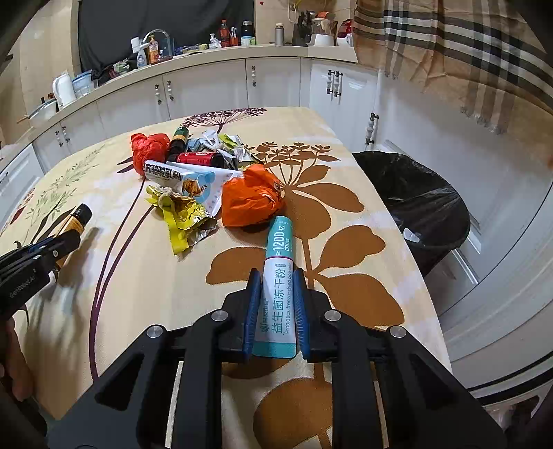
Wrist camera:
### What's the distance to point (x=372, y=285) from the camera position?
Roughly 124 millimeters.

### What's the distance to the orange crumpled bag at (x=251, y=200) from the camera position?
Roughly 137 millimeters.

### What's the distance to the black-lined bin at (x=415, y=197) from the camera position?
Roughly 387 millimeters.

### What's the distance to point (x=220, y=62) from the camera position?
Roughly 821 millimeters.

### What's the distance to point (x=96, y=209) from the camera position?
Roughly 186 millimeters.

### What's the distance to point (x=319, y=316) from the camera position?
Roughly 80 millimeters.

